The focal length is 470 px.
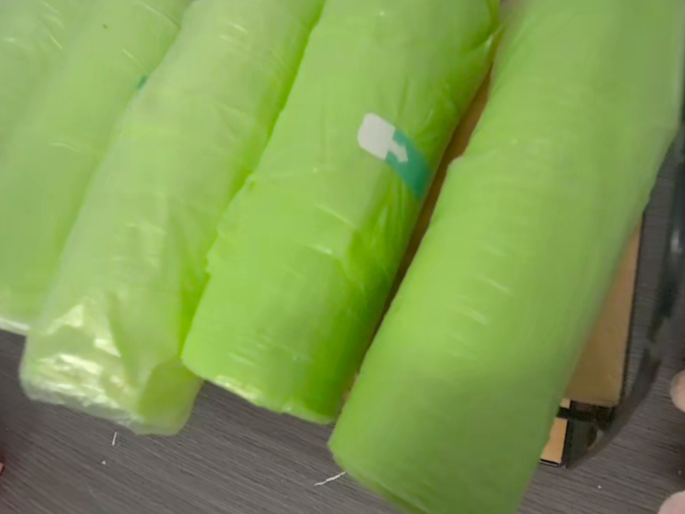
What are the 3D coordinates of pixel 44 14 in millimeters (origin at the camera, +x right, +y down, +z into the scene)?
(-116, -87, 215)

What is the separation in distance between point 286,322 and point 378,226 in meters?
0.03

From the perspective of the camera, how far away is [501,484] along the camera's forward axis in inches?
3.61

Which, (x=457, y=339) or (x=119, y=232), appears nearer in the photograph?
(x=457, y=339)

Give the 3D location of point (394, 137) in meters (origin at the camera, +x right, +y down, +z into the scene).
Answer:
(0.015, -0.029, 0.131)

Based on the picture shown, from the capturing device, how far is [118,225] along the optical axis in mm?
143

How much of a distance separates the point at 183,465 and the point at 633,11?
0.36 metres

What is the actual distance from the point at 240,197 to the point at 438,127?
0.193 feet

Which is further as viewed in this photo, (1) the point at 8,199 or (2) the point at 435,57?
(1) the point at 8,199

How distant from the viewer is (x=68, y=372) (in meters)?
0.13

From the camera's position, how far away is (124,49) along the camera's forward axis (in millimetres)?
189

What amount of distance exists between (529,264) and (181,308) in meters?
0.10

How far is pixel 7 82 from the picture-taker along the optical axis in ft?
0.68

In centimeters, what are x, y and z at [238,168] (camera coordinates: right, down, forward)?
(-3.0, -2.3, 14.8)

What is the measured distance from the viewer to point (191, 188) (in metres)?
0.15

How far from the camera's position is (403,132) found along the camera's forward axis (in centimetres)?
13.2

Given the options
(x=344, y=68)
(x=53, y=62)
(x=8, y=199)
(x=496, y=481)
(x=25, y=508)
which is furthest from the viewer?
(x=25, y=508)

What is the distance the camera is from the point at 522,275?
10.2 centimetres

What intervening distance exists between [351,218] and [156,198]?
0.06 metres

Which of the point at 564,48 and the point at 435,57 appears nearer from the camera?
the point at 564,48

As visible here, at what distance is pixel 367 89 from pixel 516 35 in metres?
0.04

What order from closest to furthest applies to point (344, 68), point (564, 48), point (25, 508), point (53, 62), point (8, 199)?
point (564, 48) → point (344, 68) → point (8, 199) → point (53, 62) → point (25, 508)

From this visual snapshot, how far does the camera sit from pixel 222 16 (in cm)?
16.6
